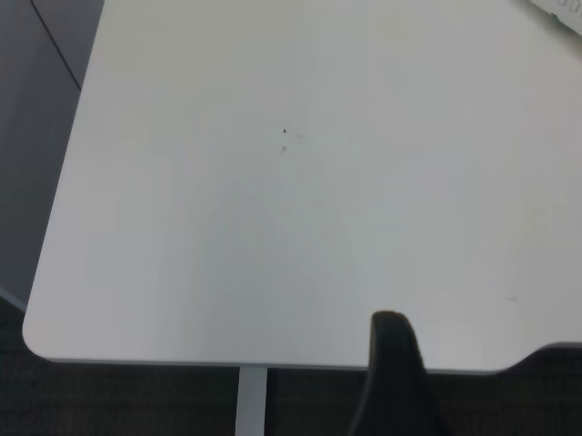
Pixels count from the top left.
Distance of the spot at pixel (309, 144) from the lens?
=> 56.3 cm
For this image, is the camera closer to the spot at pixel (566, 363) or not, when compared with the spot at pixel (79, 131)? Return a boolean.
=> false
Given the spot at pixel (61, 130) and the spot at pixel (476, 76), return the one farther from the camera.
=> the spot at pixel (61, 130)
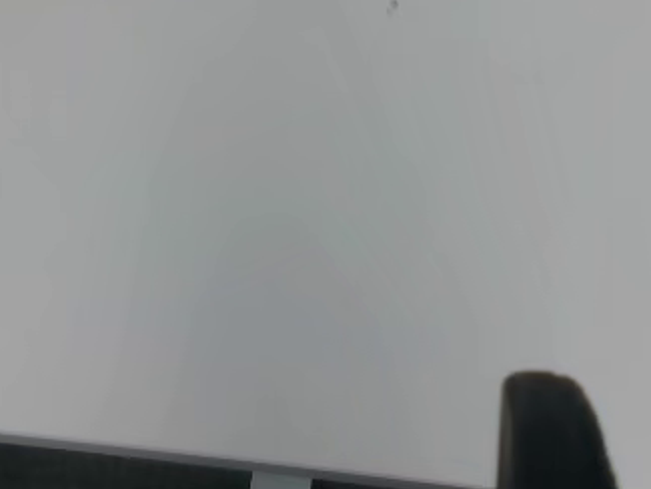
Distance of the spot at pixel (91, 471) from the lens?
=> 136.1 cm
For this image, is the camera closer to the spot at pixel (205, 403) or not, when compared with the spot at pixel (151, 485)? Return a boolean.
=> true
